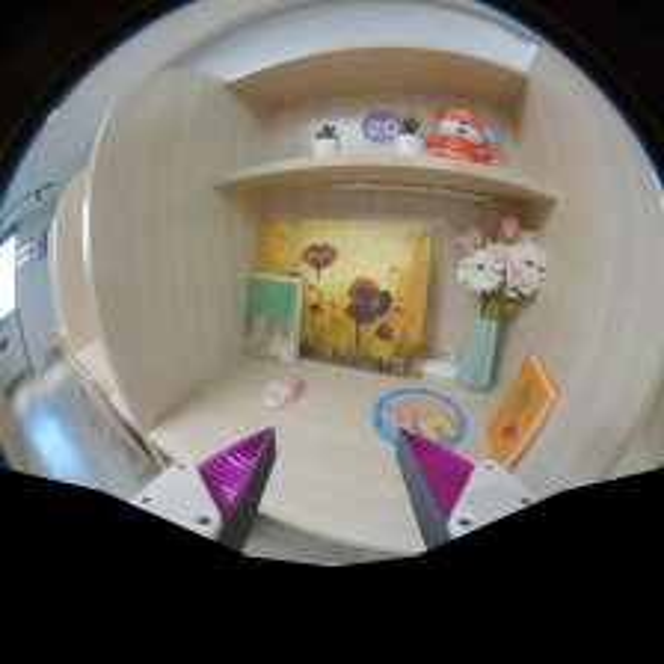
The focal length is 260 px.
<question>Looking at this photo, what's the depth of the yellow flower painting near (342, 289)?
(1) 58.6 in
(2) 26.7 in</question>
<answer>(2)</answer>
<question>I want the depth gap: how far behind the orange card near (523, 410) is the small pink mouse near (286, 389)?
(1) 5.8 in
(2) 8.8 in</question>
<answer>(2)</answer>
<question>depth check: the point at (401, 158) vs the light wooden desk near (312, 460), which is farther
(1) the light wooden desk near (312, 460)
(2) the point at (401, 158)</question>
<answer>(1)</answer>
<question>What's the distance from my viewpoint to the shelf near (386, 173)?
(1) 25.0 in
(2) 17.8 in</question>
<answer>(2)</answer>
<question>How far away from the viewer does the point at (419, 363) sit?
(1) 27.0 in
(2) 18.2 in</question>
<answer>(1)</answer>
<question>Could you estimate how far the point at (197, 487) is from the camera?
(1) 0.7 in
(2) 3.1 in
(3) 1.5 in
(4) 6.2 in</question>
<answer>(2)</answer>
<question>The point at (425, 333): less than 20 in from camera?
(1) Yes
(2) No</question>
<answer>(2)</answer>
